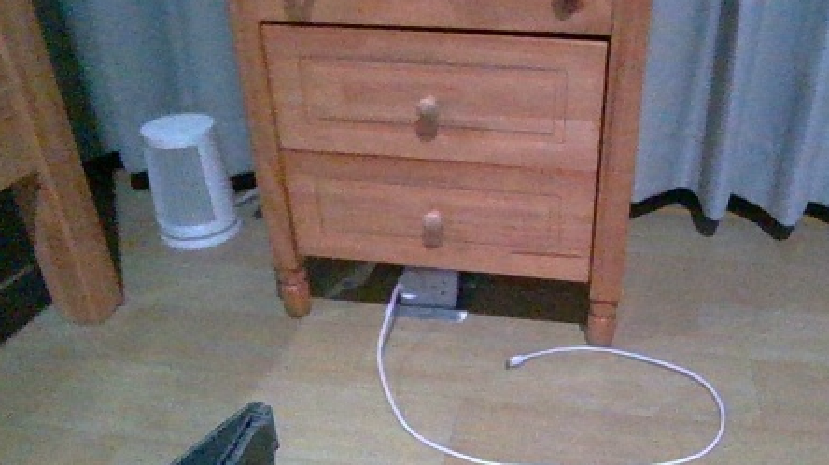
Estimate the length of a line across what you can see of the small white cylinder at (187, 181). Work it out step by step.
True size ≈ 11.3 cm
Edge pixels: (151, 190), (225, 172)
Apparent size = √((225 - 151)² + (190 - 172)²) = 76 px
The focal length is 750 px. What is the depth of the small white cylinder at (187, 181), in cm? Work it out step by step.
Distance = focal length · true size / apparent size = 750 · 11.3 / 76 = 111.5 cm
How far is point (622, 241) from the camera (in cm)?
87.6
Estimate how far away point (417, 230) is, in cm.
92.9
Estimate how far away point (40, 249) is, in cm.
97.0
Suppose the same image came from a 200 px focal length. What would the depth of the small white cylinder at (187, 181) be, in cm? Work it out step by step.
Distance = focal length · true size / apparent size = 200 · 11.3 / 76 = 29.7 cm
